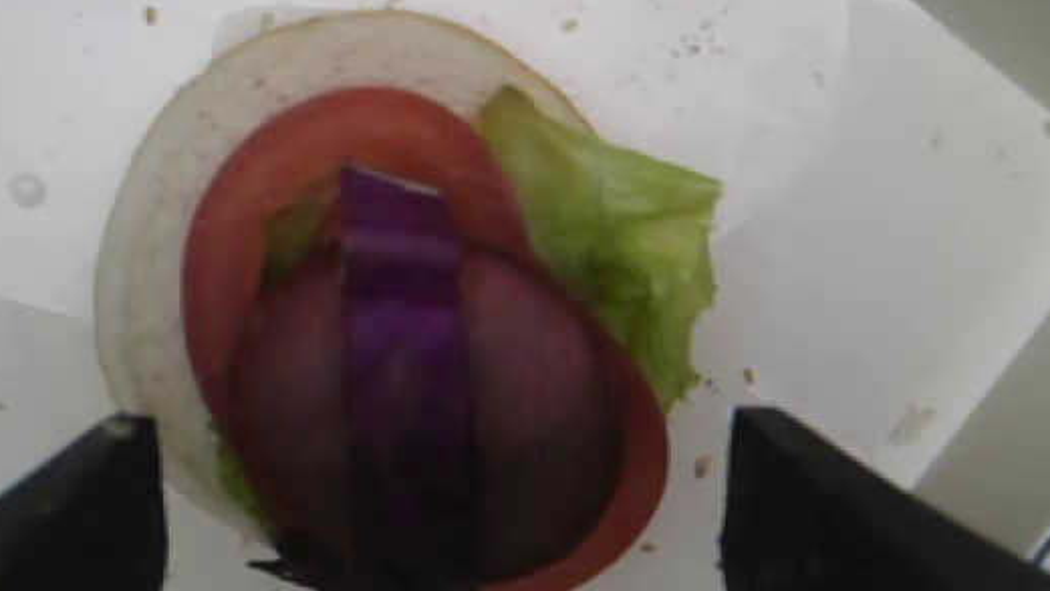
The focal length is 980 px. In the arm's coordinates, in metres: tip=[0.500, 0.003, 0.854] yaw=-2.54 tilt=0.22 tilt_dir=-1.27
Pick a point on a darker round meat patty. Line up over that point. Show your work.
Darker round meat patty: pixel (541, 404)
Going straight down, the gripper lands at: (440, 446)
Gap right in the image ≈ 0.015 m
Gap up in the image ≈ 0.004 m
Image right, in the arm's axes = (cos(yaw), sin(yaw)) = (cos(-2.54), sin(-2.54)) = (-0.824, -0.566)
Image up, in the arm's axes = (-sin(yaw), cos(yaw)) = (0.566, -0.824)
Move = gap right × image right + gap up × image up = 0.015 × (-0.824, -0.566) + 0.004 × (0.566, -0.824) = (-0.010, -0.012) m
Goal = tip + move = (0.500, 0.003) + (-0.010, -0.012) = (0.490, -0.009) m
Length of the move = √((-0.010)² + (-0.012)²) = 0.016 m
Lined up to begin with (within 0.02 m)? 0.016 < 0.02, so yes
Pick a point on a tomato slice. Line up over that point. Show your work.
Tomato slice: pixel (277, 180)
Going straight down, the gripper lands at: (440, 446)
Gap right in the image ≈ -0.022 m
Gap up in the image ≈ 0.035 m
Image right, in the arm's axes = (cos(yaw), sin(yaw)) = (cos(-2.54), sin(-2.54)) = (-0.824, -0.566)
Image up, in the arm's axes = (-sin(yaw), cos(yaw)) = (0.566, -0.824)
Move = gap right × image right + gap up × image up = -0.022 × (-0.824, -0.566) + 0.035 × (0.566, -0.824) = (0.038, -0.016) m
Goal = tip + move = (0.500, 0.003) + (0.038, -0.016) = (0.538, -0.013) m
Length of the move = √(0.038² + (-0.016)²) = 0.041 m
Lined up to begin with (within 0.02 m)? 0.041 ≥ 0.02, so no
